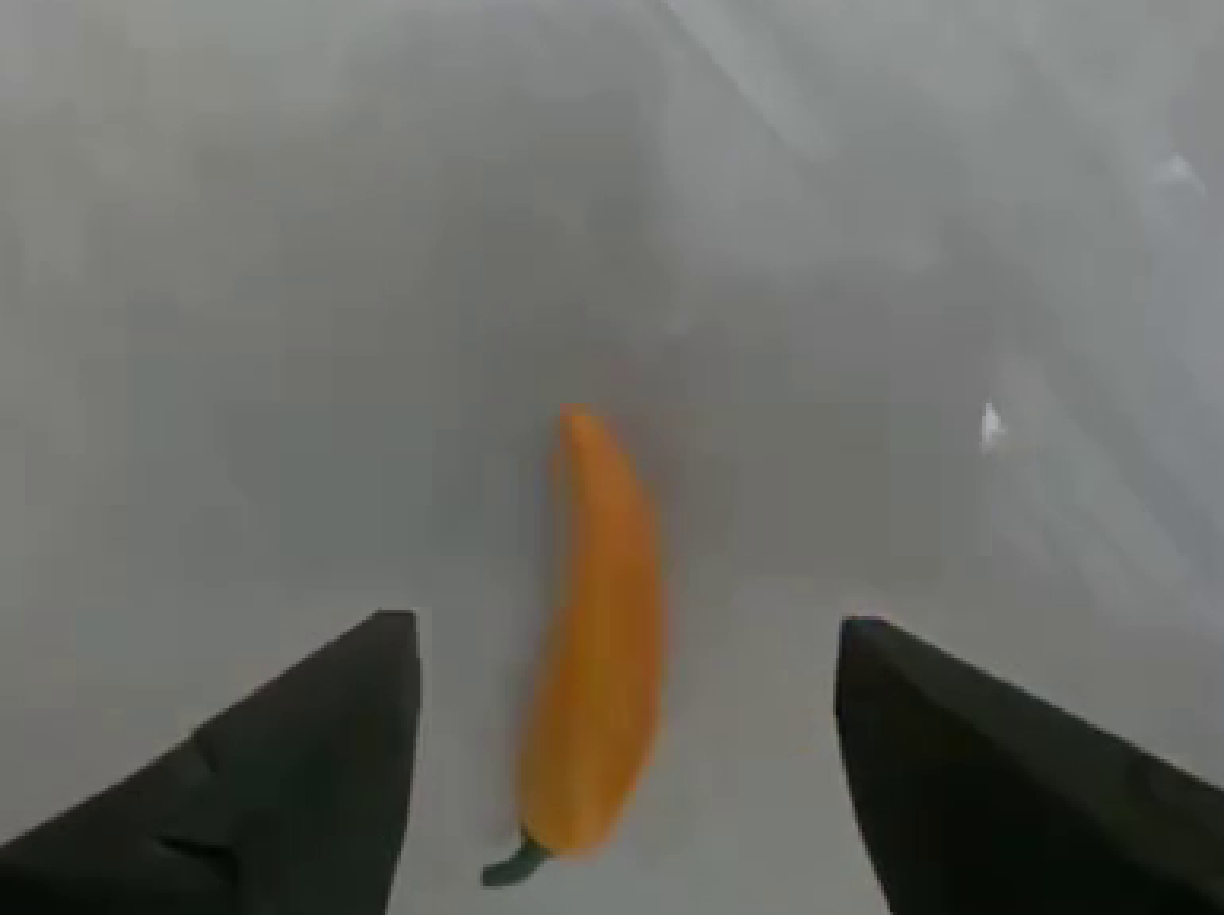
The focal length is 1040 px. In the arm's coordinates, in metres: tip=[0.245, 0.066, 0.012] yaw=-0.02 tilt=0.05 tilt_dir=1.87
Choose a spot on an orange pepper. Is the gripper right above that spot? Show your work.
Orange pepper: at (592, 643)
Spot straight below the gripper: (632, 586)
Gap right in the image ≈ -0.005 m
Gap up in the image ≈ -0.008 m
Image right, in the arm's axes = (cos(yaw), sin(yaw)) = (cos(-0.02), sin(-0.02)) = (1.000, -0.020)
Image up, in the arm's axes = (-sin(yaw), cos(yaw)) = (0.020, 1.000)
Move = gap right * image right + gap up * image up = -0.005 * (1.000, -0.020) + (-0.008) * (0.020, 1.000) = (-0.005, -0.008) m
New position = tip + move = (0.245, 0.066) + (-0.005, -0.008) = (0.240, 0.058) m
Length of the move = sqrt((-0.005)^2 + (-0.008)^2) = 0.009 m
Lined up (within 0.02 m)? 0.009 < 0.02, so yes
